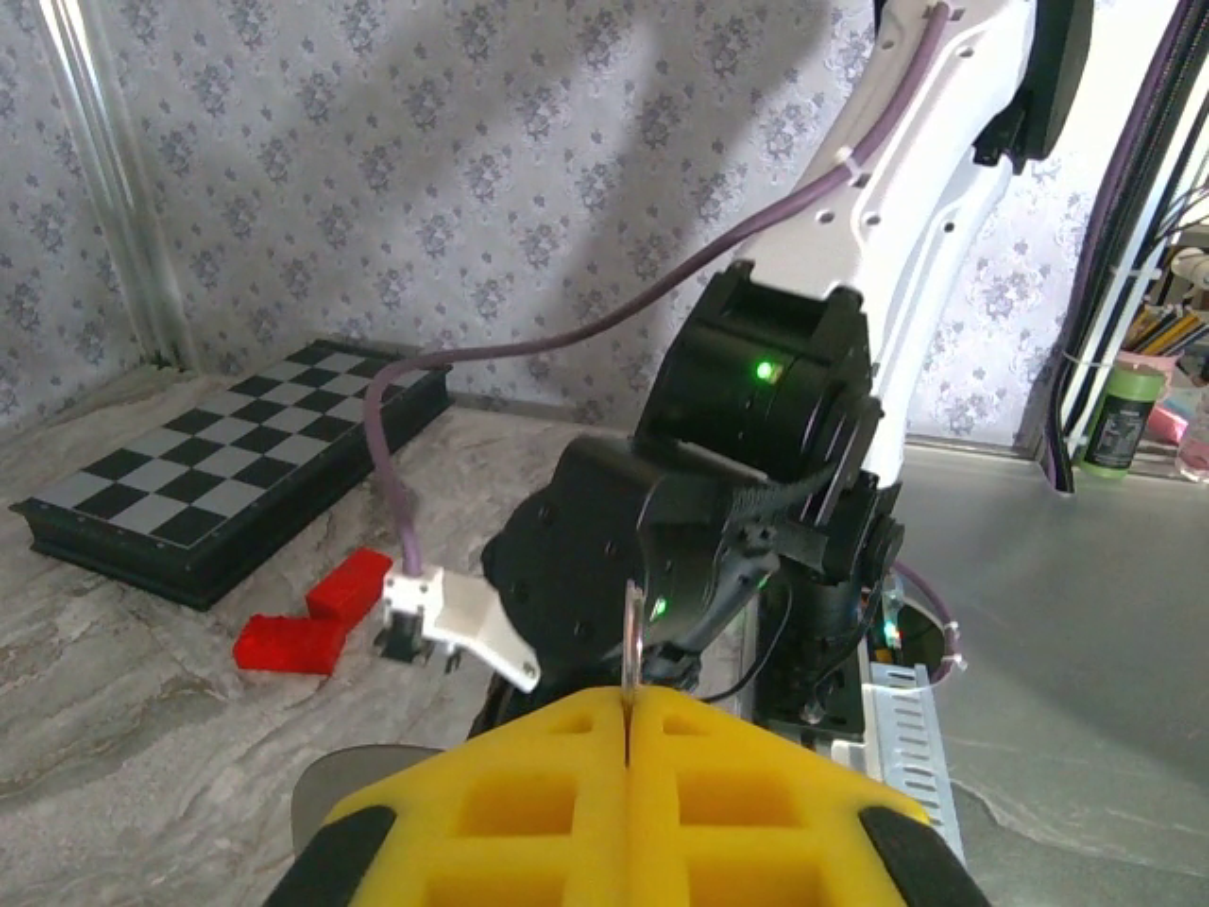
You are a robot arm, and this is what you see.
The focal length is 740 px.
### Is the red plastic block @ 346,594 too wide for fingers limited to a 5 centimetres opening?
Nope.

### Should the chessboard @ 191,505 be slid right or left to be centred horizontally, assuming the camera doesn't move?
Right.

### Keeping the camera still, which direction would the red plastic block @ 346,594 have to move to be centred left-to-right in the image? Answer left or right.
Right.

